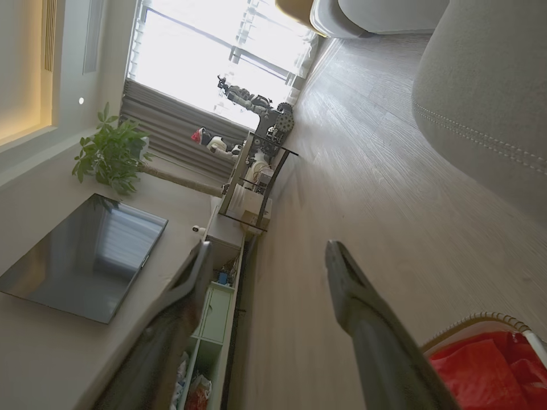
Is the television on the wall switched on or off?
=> It looks switched off, as its screen is dark.
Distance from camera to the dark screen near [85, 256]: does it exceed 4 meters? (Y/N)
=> N.
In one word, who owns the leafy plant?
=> Unknown
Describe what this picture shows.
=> It is a tilted view of a bright room with a wood-look floor, grey upholstered seating, a leafy green plant and a wall-mounted TV, with two gripper fingers in front.
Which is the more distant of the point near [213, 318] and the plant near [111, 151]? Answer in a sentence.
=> Comparing how far the point near [213, 318] and the plant near [111, 151] are from the camera, the farther is the plant.
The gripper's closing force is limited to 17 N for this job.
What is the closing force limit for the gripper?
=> The gripper's closing force is limited to 17 N.
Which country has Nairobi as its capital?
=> Kenya
